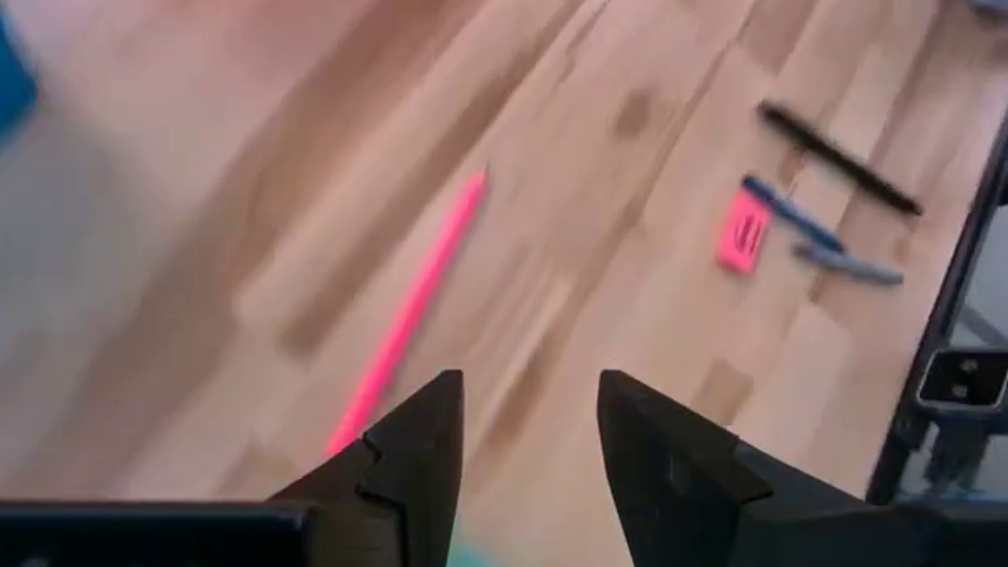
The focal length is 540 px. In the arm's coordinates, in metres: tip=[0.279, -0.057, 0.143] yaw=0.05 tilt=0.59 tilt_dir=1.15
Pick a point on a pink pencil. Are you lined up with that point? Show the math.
Pink pencil: at (378, 374)
Where the gripper would land: (415, 399)
Gap right in the picture ≈ -0.018 m
Gap up in the picture ≈ 0.012 m
Picture right, in the arm's axes = (cos(yaw), sin(yaw)) = (cos(0.05), sin(0.05)) = (0.999, 0.050)
Picture up, in the arm's axes = (-sin(yaw), cos(yaw)) = (-0.050, 0.999)
Move = gap right × picture right + gap up × picture up = -0.018 × (0.999, 0.050) + 0.012 × (-0.050, 0.999) = (-0.019, 0.011) m
Goal = tip + move = (0.279, -0.057) + (-0.019, 0.011) = (0.260, -0.046) m
Length of the move = √((-0.019)² + 0.011²) = 0.022 m
Lined up (within 0.02 m)? 0.022 ≥ 0.02, so no
